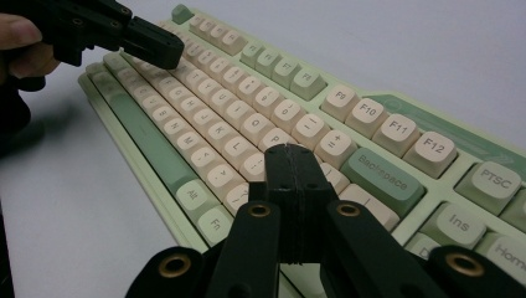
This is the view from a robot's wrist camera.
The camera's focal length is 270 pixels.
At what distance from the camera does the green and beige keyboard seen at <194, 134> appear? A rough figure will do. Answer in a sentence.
The depth is 174 millimeters.
